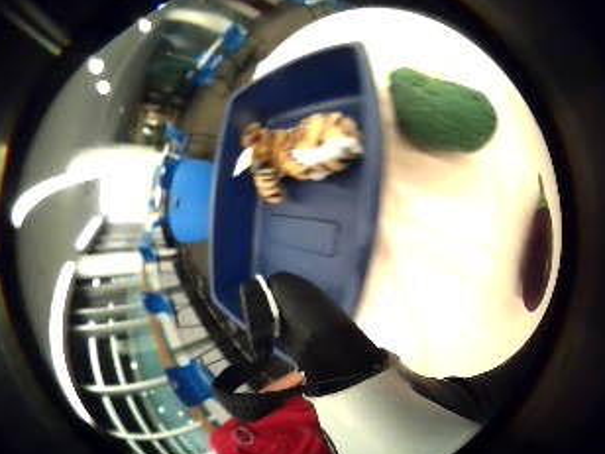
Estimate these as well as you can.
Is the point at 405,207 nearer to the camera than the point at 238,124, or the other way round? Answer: The point at 405,207.
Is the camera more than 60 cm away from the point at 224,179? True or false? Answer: False.
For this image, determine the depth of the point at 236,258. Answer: 28.0 cm.
